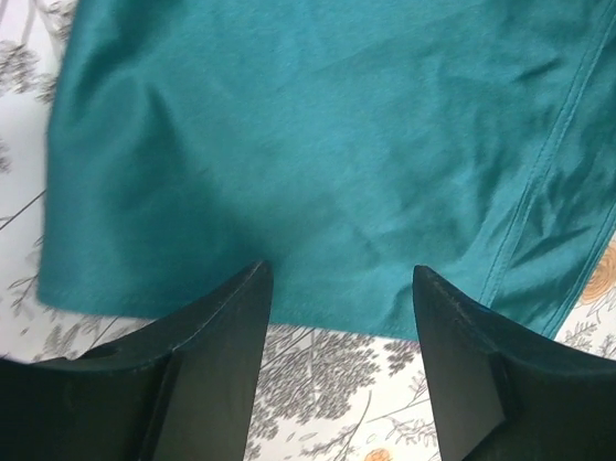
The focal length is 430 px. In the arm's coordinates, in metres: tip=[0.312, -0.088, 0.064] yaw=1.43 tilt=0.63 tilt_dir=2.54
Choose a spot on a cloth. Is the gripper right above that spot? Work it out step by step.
Cloth: pixel (349, 118)
Going straight down, the gripper lands at: (310, 232)
Offset right in the picture ~ 0.017 m
Offset up in the picture ~ 0.048 m
Picture right, in the arm's axes = (cos(yaw), sin(yaw)) = (cos(1.43), sin(1.43)) = (0.140, 0.990)
Picture up, in the arm's axes = (-sin(yaw), cos(yaw)) = (-0.990, 0.140)
Move = offset right * picture right + offset up * picture up = 0.017 * (0.140, 0.990) + 0.048 * (-0.990, 0.140) = (-0.045, 0.024) m
Target = tip + move = (0.312, -0.088) + (-0.045, 0.024) = (0.267, -0.064) m
Length of the move = sqrt((-0.045)**2 + 0.024**2) = 0.051 m
Lined up (within 0.02 m)? 0.051 >= 0.02, so no
